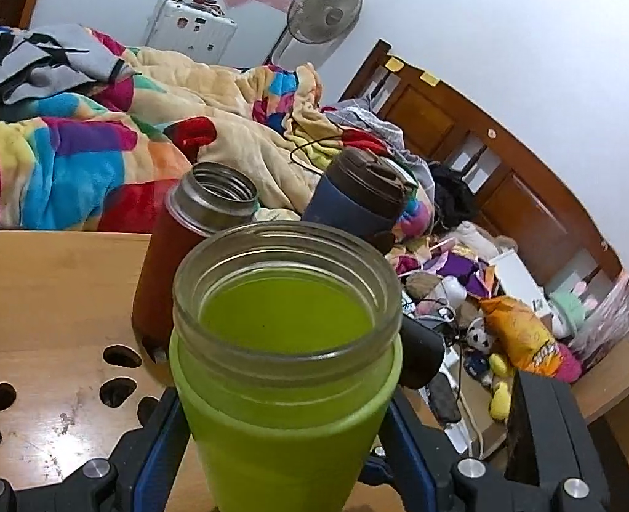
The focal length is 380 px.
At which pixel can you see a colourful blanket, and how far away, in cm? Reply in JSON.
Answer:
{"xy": [8, 147], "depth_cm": 35.7}

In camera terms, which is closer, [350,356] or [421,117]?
[350,356]

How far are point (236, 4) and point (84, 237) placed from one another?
7.026 ft

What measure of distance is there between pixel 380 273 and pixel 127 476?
0.08m

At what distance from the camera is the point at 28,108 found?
47.5 centimetres

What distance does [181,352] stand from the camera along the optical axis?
85 millimetres

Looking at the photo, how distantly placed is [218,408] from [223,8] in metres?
2.33

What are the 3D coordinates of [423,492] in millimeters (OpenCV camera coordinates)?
(24, 49, 67)

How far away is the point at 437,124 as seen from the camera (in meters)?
1.43

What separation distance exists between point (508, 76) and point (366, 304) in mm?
1537

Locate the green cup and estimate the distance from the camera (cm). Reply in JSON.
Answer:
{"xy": [285, 430], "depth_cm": 8.1}

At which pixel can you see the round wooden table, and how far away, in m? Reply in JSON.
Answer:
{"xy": [39, 443], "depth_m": 0.155}

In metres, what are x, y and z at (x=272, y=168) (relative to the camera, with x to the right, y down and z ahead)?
(-0.079, -0.173, 0.730)

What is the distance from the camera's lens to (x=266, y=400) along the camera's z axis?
0.08m

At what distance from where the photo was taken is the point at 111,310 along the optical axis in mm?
257

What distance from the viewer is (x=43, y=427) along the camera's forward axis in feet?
0.54

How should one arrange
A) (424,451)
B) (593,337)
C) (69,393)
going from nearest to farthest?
(424,451), (69,393), (593,337)

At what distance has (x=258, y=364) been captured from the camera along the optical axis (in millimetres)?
74

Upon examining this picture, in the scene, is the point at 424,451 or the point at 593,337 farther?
the point at 593,337

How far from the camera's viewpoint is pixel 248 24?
77.77 inches
